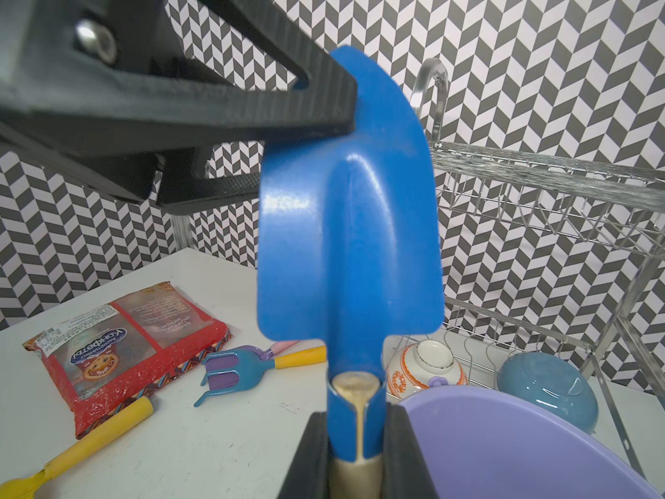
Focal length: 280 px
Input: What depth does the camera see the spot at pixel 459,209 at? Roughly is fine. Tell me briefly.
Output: Estimated at 506 millimeters.
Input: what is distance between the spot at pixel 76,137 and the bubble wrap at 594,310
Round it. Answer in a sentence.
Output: I don't see the bubble wrap anywhere in the frame.
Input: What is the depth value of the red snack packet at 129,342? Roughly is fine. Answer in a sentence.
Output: The depth is 422 millimeters.
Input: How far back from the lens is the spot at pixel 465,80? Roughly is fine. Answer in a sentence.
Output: That's 436 millimeters.
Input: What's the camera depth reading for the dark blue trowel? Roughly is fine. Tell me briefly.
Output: Estimated at 82 millimeters.
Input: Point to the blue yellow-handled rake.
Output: 233,372
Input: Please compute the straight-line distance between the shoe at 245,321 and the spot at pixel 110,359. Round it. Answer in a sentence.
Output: I can't find the shoe in this picture.
